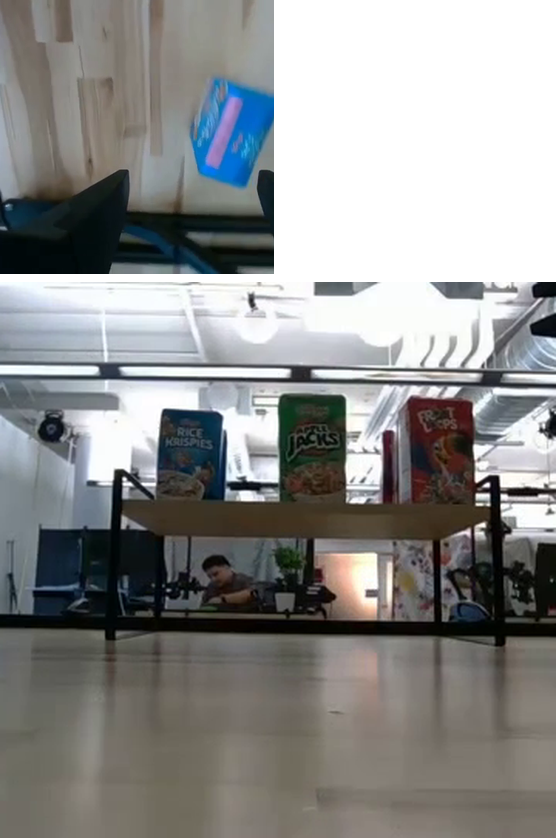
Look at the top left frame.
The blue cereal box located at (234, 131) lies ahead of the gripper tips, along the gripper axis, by 7 cm.
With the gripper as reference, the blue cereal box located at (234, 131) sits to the right.
